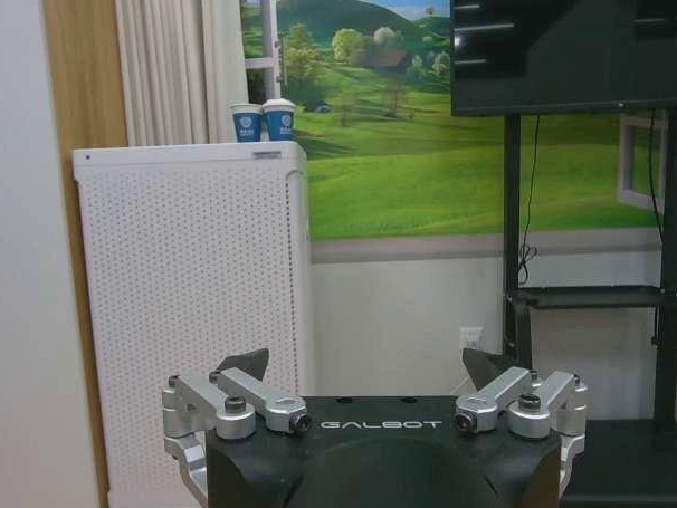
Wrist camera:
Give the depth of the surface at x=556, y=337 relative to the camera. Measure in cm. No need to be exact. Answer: 161 centimeters.
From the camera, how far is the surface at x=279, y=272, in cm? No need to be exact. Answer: Its depth is about 112 centimeters.
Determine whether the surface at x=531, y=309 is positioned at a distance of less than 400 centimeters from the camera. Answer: yes
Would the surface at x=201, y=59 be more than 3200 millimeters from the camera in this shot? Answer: no
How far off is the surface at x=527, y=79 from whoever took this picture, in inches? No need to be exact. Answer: I'd estimate 50 inches.
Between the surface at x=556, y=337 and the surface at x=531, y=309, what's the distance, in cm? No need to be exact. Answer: Roughly 15 centimeters in a straight line.
